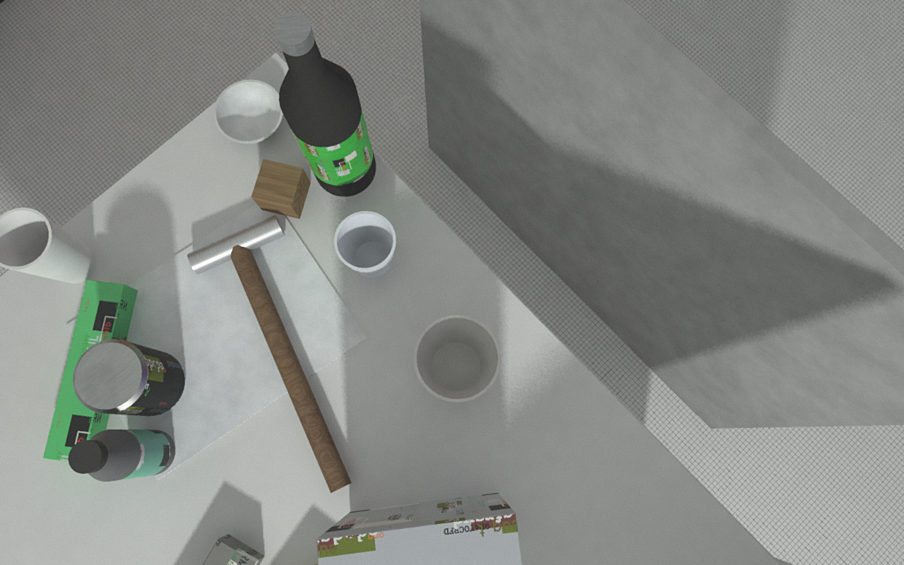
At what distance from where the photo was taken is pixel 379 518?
26.30 inches

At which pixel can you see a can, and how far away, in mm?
(128, 379), 687 mm

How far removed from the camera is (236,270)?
2.656 ft

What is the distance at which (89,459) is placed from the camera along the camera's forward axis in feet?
2.069

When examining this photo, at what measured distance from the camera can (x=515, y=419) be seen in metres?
0.792

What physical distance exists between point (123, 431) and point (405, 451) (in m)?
0.293

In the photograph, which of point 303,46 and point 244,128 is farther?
point 244,128

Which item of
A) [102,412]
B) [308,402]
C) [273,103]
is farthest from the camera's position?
[273,103]

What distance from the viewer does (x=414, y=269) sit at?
82.8 cm

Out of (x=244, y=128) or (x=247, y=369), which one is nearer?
(x=247, y=369)

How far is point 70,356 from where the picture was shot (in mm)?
766

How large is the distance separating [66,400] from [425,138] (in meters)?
1.062

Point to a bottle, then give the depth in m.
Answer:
(123, 454), 0.664 m

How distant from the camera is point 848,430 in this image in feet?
4.928

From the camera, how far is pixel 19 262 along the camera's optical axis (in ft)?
2.464

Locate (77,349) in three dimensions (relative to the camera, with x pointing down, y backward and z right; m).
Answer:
(0.074, -0.767, -0.415)

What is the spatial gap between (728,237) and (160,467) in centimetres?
72.0

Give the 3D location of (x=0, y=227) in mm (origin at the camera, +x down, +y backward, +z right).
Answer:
(-57, -726, -473)

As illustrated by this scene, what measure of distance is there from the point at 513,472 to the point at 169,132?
4.156 feet
